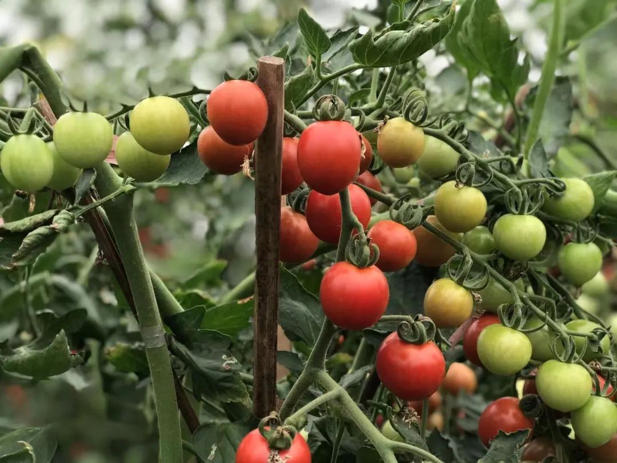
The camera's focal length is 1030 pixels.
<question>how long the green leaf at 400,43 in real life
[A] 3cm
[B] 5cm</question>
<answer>B</answer>
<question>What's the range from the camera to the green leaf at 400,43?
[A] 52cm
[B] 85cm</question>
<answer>A</answer>
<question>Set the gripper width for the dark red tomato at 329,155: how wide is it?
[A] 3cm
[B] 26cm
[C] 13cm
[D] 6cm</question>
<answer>A</answer>
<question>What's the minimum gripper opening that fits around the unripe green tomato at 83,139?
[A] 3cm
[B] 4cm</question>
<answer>A</answer>
